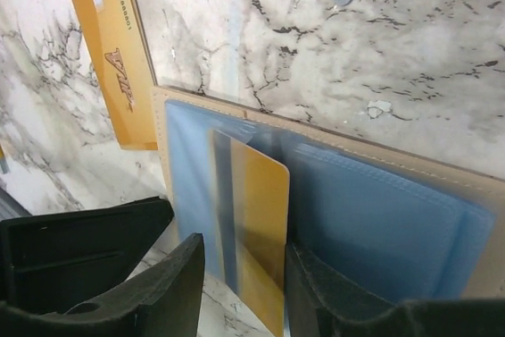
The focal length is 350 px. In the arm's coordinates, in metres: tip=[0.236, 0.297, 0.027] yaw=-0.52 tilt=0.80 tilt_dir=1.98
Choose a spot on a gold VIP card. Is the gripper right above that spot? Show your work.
Gold VIP card: at (103, 1)
Where the gripper would land: (249, 237)
Error right in the image ≈ -0.100 m
Error up in the image ≈ 0.097 m
Image right, in the arm's axes = (cos(yaw), sin(yaw)) = (cos(-0.52), sin(-0.52)) = (0.868, -0.497)
Image up, in the arm's axes = (-sin(yaw), cos(yaw)) = (0.497, 0.868)
Move = error right * image right + error up * image up = -0.100 * (0.868, -0.497) + 0.097 * (0.497, 0.868) = (-0.039, 0.134) m
Target = tip + move = (0.236, 0.297) + (-0.039, 0.134) = (0.197, 0.431) m
Distance to move = sqrt((-0.039)^2 + 0.134^2) = 0.140 m
Lined up (within 0.02 m)? 0.140 >= 0.02, so no
